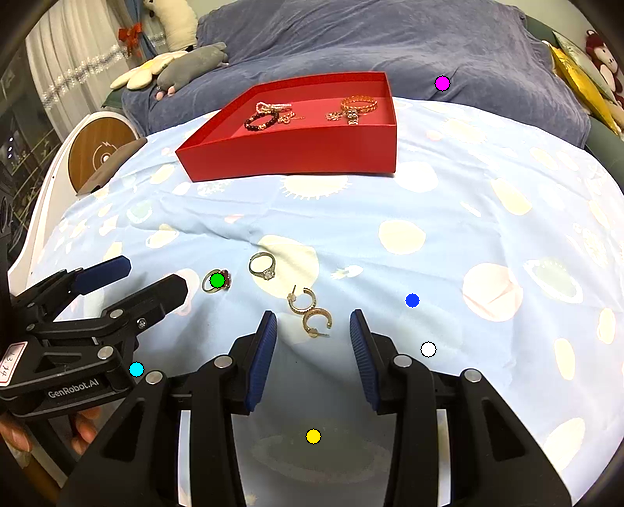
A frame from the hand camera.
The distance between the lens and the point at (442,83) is 55.5 cm.
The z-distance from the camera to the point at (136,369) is 13.3 cm.
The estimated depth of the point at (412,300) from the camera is 13.8 cm.
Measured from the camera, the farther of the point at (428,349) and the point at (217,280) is the point at (217,280).
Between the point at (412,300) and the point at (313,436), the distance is 9.9 cm.
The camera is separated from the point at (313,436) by 10.1 cm.
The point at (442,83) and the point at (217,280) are 85.8 cm apart.
